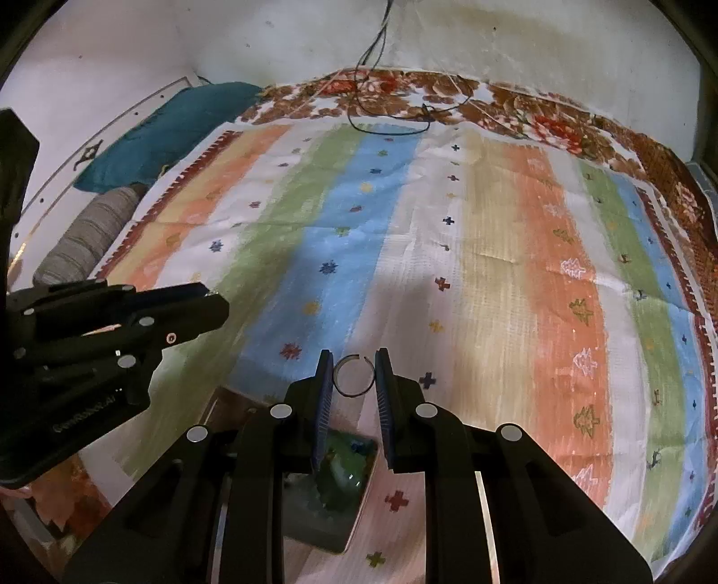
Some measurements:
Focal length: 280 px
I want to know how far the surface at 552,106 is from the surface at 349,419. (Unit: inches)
about 37.4 in
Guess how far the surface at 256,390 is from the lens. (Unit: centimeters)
about 25.8 cm
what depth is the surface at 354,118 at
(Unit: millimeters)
about 617 mm
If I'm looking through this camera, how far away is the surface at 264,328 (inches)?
about 11.8 in
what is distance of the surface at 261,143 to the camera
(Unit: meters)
about 0.593 m
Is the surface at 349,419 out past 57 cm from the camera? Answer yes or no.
no
